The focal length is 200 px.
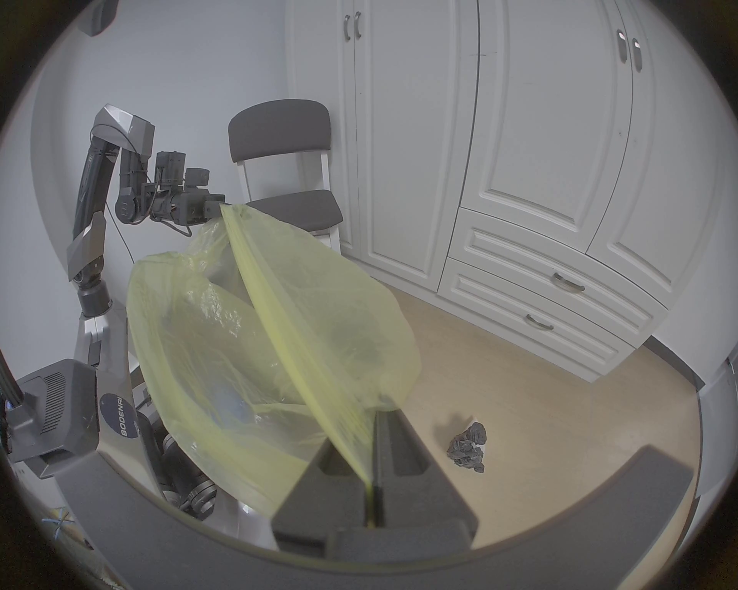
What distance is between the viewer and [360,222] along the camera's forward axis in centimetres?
83.7

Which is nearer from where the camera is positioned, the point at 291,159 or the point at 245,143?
the point at 245,143

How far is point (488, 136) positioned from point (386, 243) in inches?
20.96

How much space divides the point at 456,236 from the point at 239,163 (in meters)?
0.855

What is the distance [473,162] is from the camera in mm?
448

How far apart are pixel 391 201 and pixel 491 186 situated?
0.343 meters

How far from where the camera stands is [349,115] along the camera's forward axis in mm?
557

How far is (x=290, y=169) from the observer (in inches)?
39.72

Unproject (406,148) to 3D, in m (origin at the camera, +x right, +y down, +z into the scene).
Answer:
(0.119, -0.461, 0.535)

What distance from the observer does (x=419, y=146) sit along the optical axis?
0.508 metres

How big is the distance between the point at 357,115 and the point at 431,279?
669 millimetres

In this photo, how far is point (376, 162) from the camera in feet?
2.046

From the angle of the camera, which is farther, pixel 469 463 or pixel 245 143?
pixel 245 143

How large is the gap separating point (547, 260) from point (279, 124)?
0.990m

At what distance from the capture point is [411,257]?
0.779 m

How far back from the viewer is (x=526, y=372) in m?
0.603

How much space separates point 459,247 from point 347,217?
0.506 metres

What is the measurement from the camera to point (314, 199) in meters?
0.627

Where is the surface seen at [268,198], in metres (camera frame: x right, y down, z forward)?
(-0.392, -0.378, 0.683)

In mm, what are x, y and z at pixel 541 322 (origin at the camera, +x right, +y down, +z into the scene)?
(603, 92, 558)

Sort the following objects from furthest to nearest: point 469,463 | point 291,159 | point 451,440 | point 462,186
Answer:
1. point 291,159
2. point 462,186
3. point 451,440
4. point 469,463

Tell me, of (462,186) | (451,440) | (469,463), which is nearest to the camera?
(469,463)
